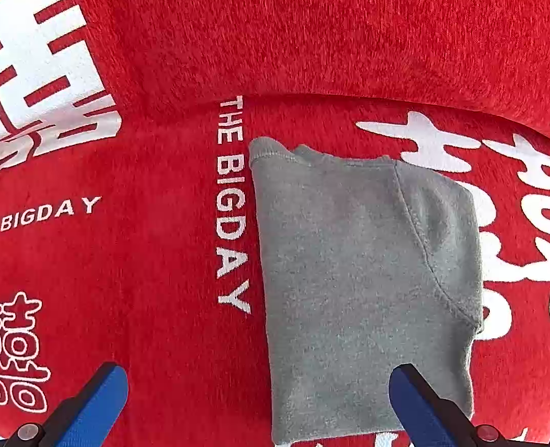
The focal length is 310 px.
**Question:** Depth to the spot at pixel x=373, y=53, please. No need to be exact.
**Answer:** 12 in.

**Question:** Check whether the distance from the camera to the spot at pixel x=142, y=436 is below 5.4 in.
**Answer:** No.

**Question:** Compute the norm of the vector from the spot at pixel x=142, y=436 to the spot at pixel x=308, y=56. No need to be exact.
**Answer:** 20 in.

**Question:** From the camera, how far is the spot at pixel x=471, y=129? No need to be exact.
**Answer:** 16 in.

**Question:** Measure the straight-line distance from the spot at pixel x=133, y=376 to the spot at pixel x=373, y=53. No need to be exact.
**Answer:** 19 in.

**Question:** How far from the camera would you say the spot at pixel x=308, y=56 is? No need to be exact.
**Answer:** 13 in.

